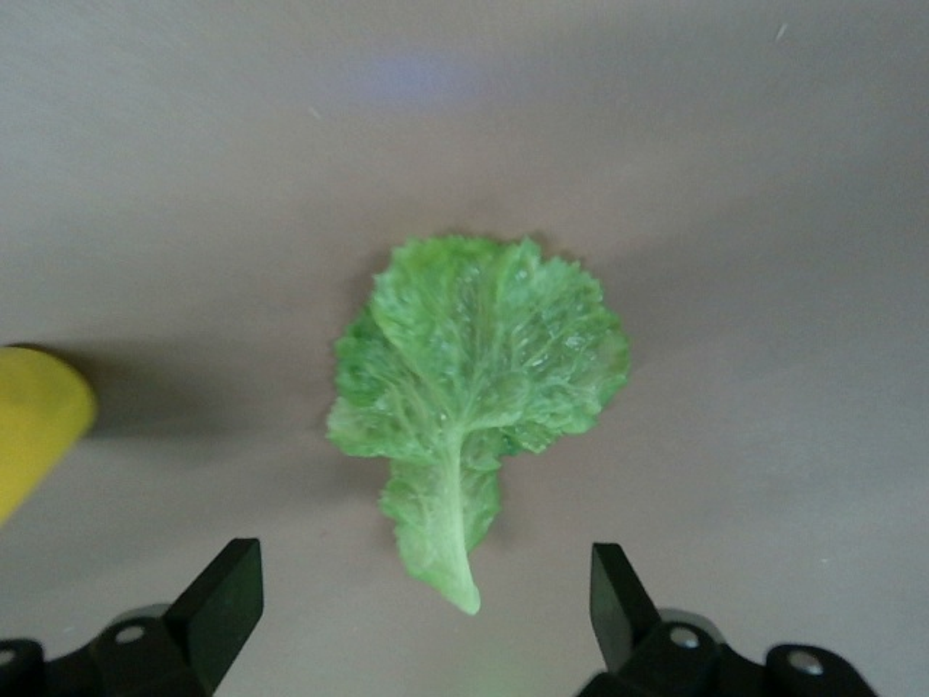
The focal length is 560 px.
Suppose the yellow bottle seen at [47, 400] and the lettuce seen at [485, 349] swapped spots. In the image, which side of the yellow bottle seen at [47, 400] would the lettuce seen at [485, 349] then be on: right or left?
Left.
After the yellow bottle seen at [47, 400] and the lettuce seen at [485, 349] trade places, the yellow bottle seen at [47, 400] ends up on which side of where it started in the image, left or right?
Right.
